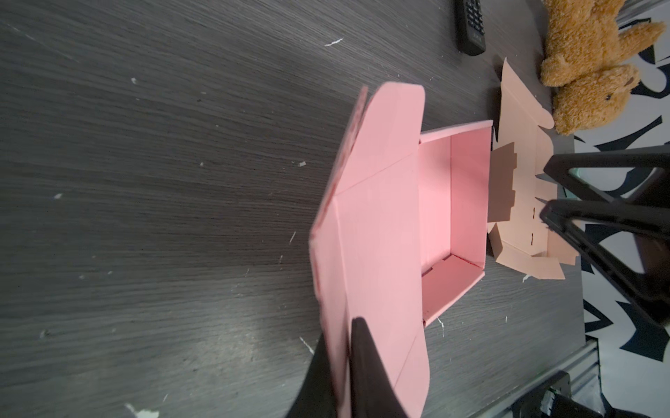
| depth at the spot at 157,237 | 14.5 cm |
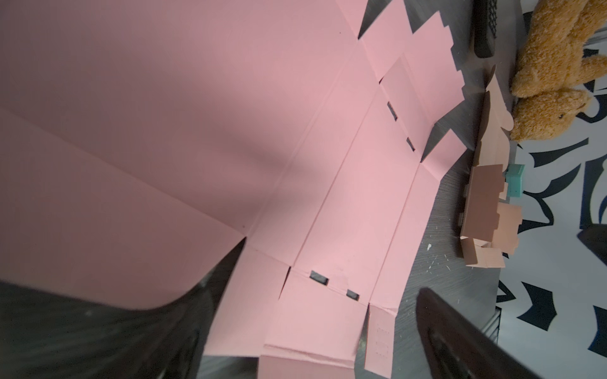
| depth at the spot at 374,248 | 18.9 cm |
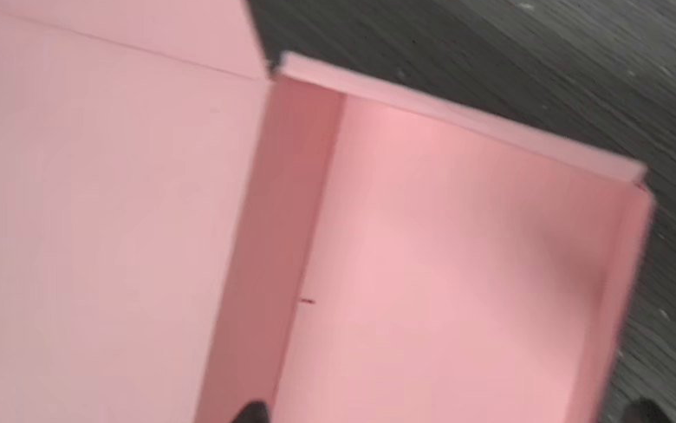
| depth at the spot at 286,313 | 22.5 cm |
